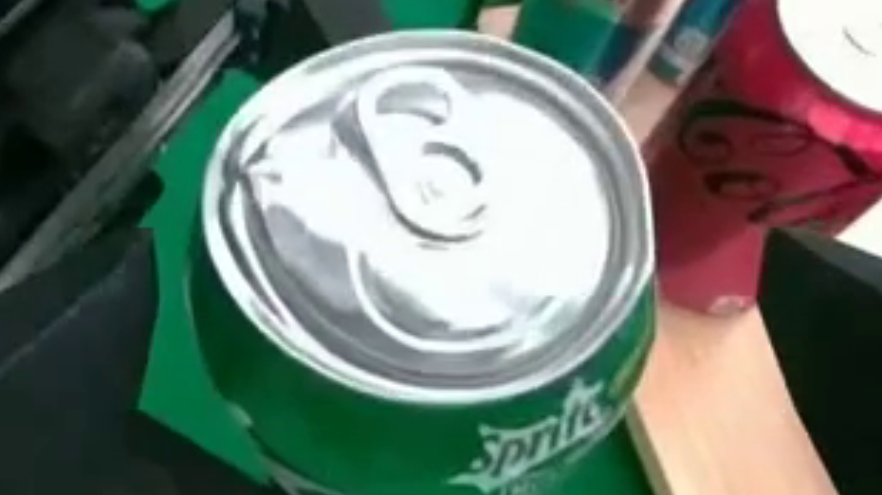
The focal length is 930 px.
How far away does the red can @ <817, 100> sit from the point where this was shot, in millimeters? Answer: 239 mm
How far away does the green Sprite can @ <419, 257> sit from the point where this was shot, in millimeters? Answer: 118 mm
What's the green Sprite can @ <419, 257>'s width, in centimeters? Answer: 6.7 cm
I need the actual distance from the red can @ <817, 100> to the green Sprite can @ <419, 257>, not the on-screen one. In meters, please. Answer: 0.163 m
